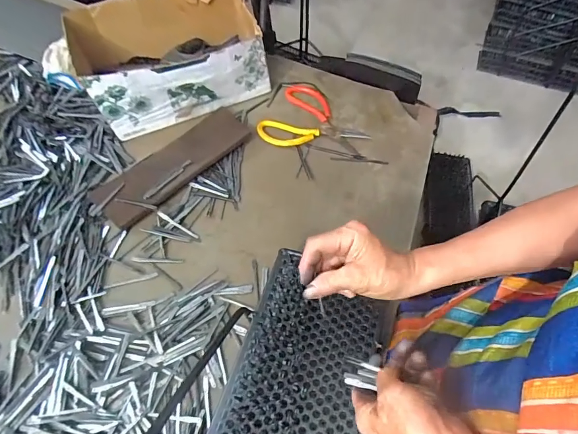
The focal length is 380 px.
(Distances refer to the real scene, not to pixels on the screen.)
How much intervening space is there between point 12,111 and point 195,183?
355 millimetres

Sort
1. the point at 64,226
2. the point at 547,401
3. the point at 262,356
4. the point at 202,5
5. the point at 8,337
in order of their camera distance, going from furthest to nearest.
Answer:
the point at 202,5 > the point at 64,226 > the point at 8,337 > the point at 262,356 > the point at 547,401

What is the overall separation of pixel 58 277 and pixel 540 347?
0.56m

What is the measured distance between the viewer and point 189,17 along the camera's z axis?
75.5cm

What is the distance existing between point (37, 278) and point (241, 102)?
42.1 cm

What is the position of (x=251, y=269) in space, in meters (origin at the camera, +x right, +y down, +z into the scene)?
(-0.048, 0.076, 0.539)

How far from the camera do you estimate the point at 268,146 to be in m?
0.67

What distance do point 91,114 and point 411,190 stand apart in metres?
0.55

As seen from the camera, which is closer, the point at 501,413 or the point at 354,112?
the point at 501,413

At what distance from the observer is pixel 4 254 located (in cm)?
57.2

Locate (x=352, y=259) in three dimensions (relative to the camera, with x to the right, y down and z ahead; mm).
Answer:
(63, 41, 352)

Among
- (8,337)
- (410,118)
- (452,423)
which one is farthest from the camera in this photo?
(410,118)

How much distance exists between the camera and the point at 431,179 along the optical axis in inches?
47.03

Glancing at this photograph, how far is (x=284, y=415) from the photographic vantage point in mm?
366

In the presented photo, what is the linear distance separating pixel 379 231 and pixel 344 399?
0.26m

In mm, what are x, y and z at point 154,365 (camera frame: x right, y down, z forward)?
(-158, 181, 470)

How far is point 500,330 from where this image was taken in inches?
13.53

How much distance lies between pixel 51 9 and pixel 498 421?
108.5cm

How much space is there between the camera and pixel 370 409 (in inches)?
11.86

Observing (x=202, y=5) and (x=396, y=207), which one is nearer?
(x=396, y=207)

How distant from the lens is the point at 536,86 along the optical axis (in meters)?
1.47

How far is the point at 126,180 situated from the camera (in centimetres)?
62.5

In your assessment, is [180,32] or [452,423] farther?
[180,32]
